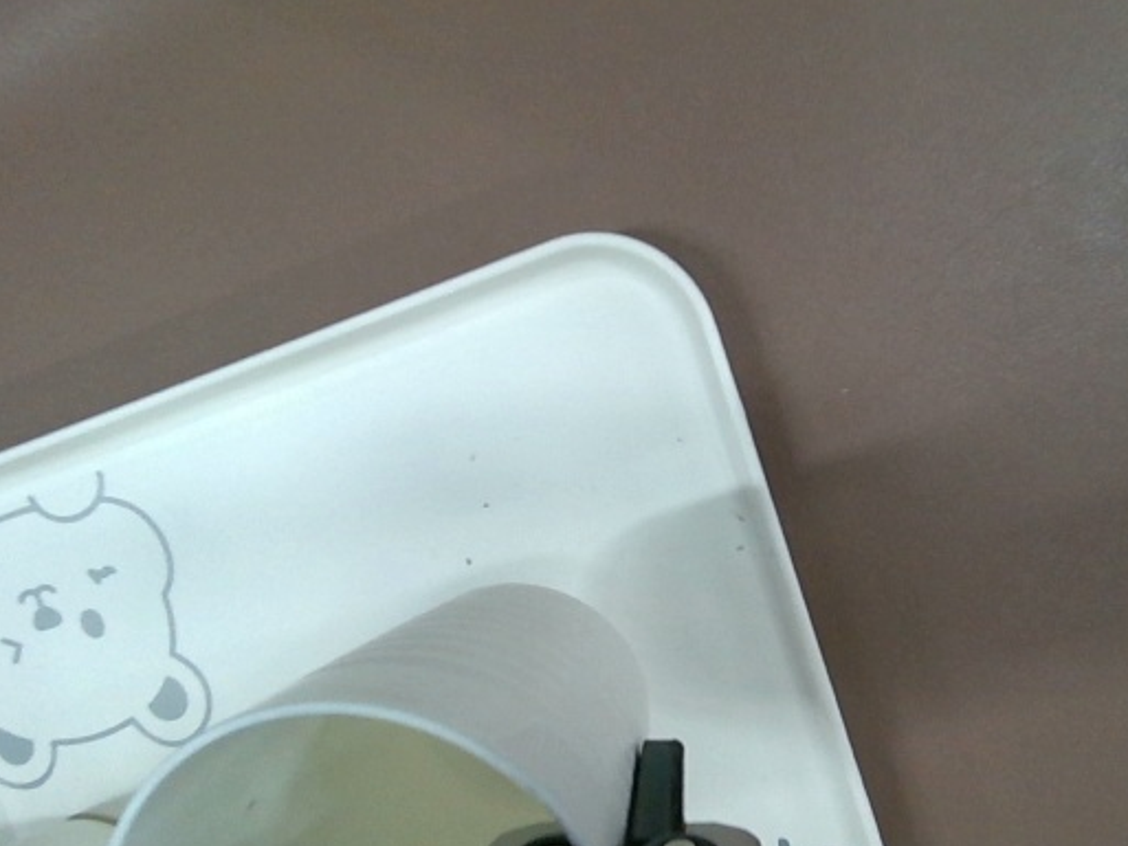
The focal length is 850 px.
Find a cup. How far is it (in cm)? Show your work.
Position in the image: (489, 719)
Edge pixels: (139, 788), (630, 782)
Span in the image = sqrt((630 - 139)^2 + (788 - 782)^2) = 491 px
True span: about 7.0 cm
Distance from the camera = focal length * true span / span in the image = 850 * 7.0 / 491 = 12.1 cm
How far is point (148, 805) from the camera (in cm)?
11.7
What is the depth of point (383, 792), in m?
0.176
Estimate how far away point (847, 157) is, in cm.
21.7
